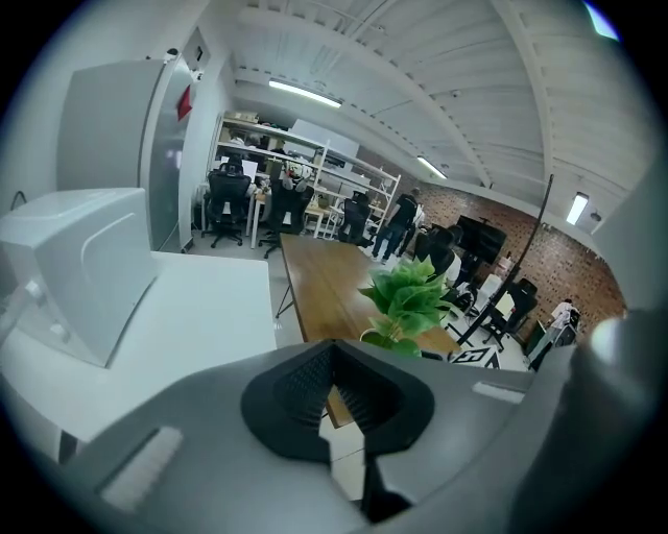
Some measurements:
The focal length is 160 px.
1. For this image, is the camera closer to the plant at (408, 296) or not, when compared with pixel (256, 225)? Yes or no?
Yes
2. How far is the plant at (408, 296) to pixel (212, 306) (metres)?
Somewhere around 0.448 metres.
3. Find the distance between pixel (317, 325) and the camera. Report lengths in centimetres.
44.7 centimetres or so.
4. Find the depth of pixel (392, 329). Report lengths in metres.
That's 0.274 metres.
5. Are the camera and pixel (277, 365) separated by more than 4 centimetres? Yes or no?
Yes
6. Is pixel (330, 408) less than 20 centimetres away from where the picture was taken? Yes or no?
No
